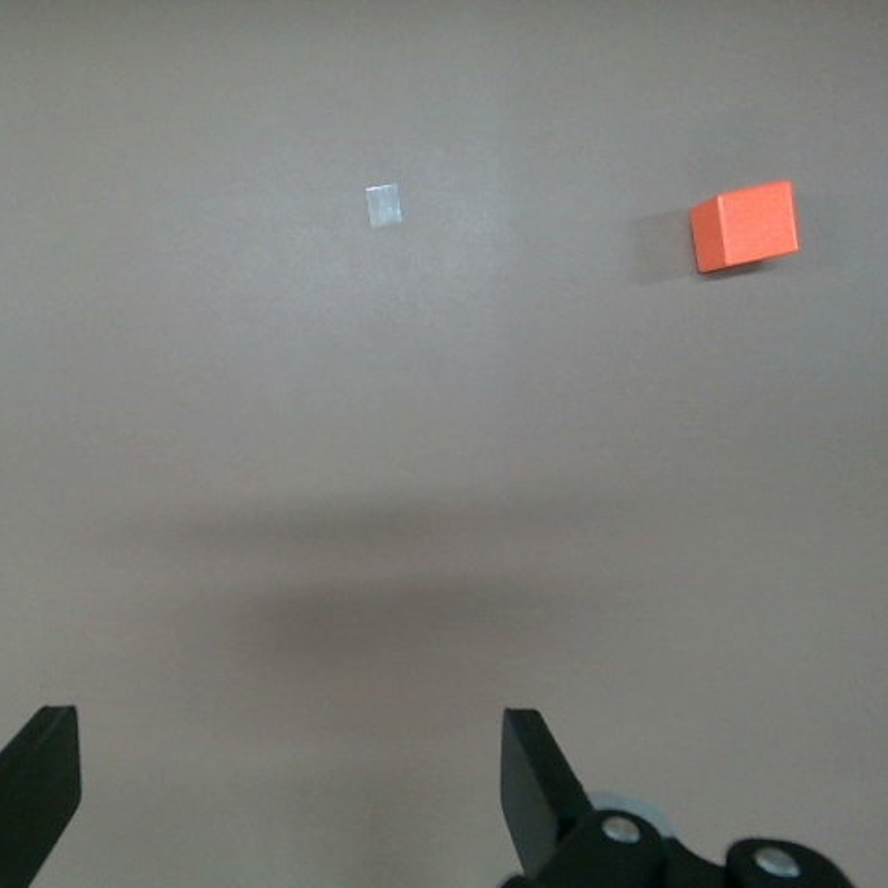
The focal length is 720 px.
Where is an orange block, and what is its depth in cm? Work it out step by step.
Pixel: (742, 226)
Opposite edges: (736, 191), (752, 262)
Span in the image = √((752 - 736)² + (262 - 191)²) = 73 px
Actual span ≈ 5.0 cm
Distance from the camera = focal length · actual span / span in the image = 720 · 5.0 / 73 = 49.3 cm
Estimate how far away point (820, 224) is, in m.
0.525
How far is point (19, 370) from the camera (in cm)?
58.3
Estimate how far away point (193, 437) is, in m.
0.580
